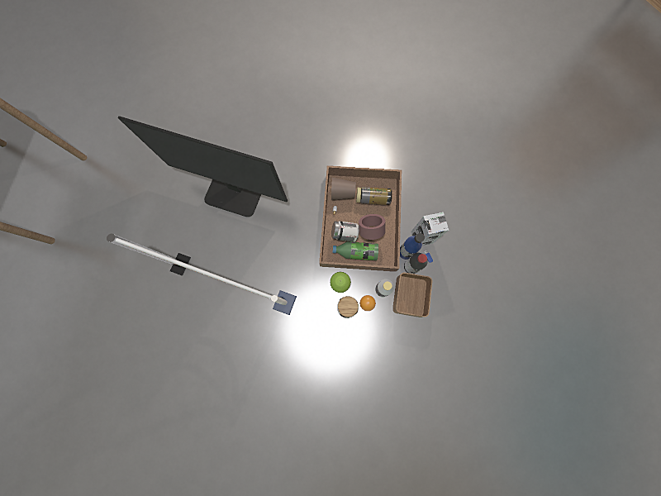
Question: Estimate depth: the monitor @ x=215, y=168. (Unit: m)
Answer: ~1.15 m

Question: Okay, the jar @ x=347, y=307 versus the surface at x=36, y=45: which one's closer to the camera?
Answer: The jar @ x=347, y=307

Question: For the bottle @ x=384, y=288 and the surface at x=556, y=116, which is farther from the camera?
Answer: The surface at x=556, y=116

Question: How far back from the lens is the surface at x=554, y=16? (Unit: m)
Answer: ~1.55 m

Question: Please tell me the depth of the surface at x=363, y=234 as seen from the camera. (Unit: m)
Answer: ~1.21 m

Question: How far is the bin @ x=412, y=295 from where the picture was taken? (Unit: m)
Answer: ~1.27 m

